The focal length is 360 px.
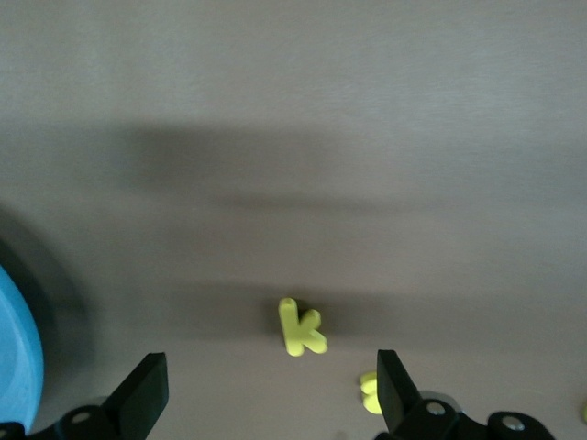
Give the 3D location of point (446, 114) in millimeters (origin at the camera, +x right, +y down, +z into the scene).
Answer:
(74, -54, 175)

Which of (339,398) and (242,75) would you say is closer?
(242,75)

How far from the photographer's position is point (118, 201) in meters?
0.189

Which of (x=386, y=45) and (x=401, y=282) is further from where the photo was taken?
(x=401, y=282)

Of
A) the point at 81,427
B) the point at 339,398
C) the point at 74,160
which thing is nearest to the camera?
the point at 81,427

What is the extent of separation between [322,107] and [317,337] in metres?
0.126

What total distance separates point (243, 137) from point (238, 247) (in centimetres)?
5.9

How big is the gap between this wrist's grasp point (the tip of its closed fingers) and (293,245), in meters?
0.060

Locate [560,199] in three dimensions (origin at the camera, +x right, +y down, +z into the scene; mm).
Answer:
(139, -13, 185)

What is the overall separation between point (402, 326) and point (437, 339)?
0.023 meters

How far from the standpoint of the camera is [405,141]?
7.03 inches

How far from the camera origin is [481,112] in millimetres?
174

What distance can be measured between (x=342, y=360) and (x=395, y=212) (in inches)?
3.75

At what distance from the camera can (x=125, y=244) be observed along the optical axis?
0.196 meters

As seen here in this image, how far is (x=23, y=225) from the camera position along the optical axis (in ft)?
0.634

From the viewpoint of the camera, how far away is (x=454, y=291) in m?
0.200

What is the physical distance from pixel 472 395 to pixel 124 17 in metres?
0.283

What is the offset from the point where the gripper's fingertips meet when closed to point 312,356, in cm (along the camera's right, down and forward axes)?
(2.0, 1.7, 4.9)

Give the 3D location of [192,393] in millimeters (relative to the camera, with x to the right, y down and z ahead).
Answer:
(-65, 107, 222)

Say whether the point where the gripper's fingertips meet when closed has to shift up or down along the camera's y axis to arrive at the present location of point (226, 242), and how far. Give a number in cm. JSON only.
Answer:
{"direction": "up", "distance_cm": 5.2}

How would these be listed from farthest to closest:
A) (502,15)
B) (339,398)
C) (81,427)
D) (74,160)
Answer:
(339,398) > (74,160) > (502,15) > (81,427)

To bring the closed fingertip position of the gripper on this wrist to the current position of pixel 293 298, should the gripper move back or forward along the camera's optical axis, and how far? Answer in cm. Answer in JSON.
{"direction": "forward", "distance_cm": 3.9}

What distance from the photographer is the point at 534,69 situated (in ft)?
0.552

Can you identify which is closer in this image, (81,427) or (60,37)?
(81,427)

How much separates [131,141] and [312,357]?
15.8 centimetres

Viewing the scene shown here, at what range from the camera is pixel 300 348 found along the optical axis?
0.205m

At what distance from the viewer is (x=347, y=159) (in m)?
0.181
